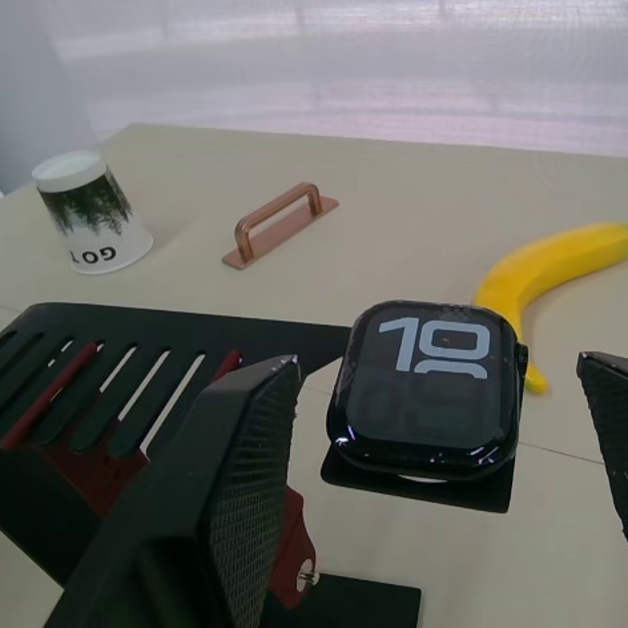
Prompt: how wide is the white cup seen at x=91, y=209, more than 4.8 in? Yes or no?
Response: No

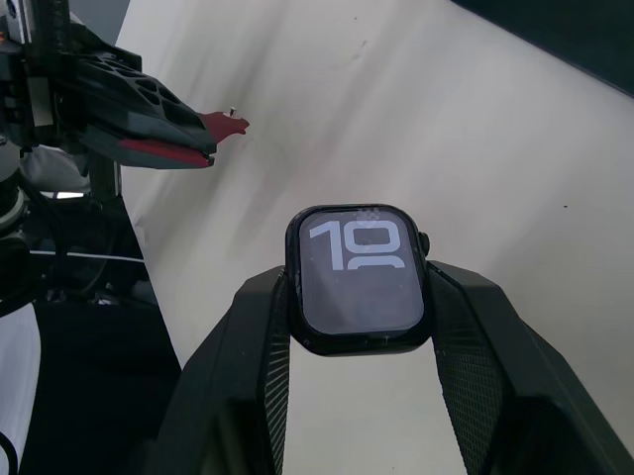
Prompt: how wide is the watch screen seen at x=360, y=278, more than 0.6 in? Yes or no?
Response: Yes

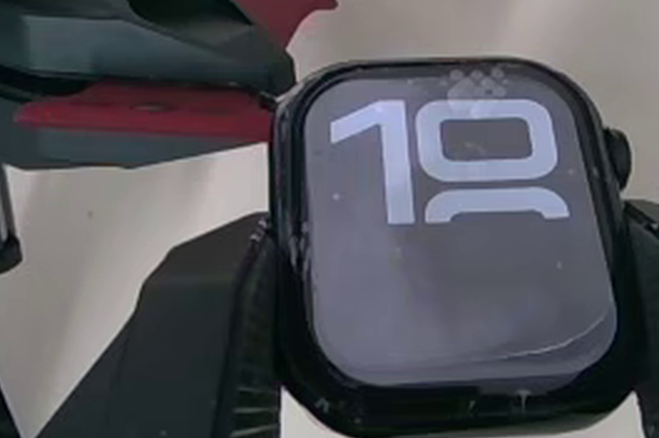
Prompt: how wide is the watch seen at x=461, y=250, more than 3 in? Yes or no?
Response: No

